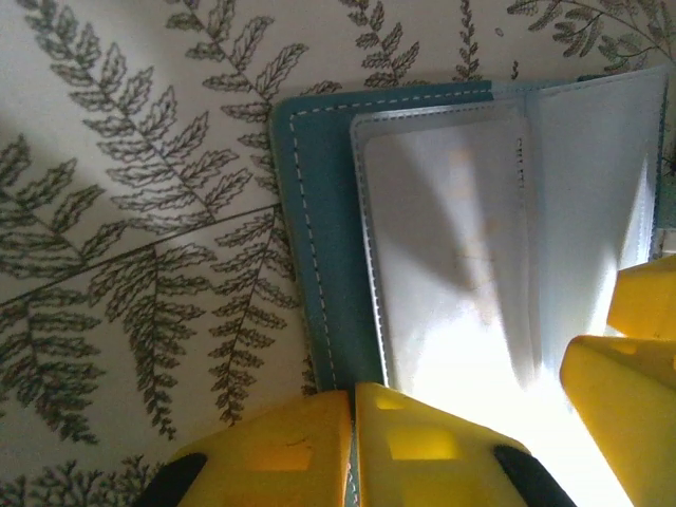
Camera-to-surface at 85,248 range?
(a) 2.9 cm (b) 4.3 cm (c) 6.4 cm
c
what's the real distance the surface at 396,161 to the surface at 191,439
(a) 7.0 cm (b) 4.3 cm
a
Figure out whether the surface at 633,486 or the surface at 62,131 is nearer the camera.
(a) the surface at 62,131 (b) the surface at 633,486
a
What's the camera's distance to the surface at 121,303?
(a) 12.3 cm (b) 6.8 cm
b
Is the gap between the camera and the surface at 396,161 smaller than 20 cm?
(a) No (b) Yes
b
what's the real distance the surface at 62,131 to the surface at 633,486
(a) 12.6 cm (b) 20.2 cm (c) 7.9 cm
a
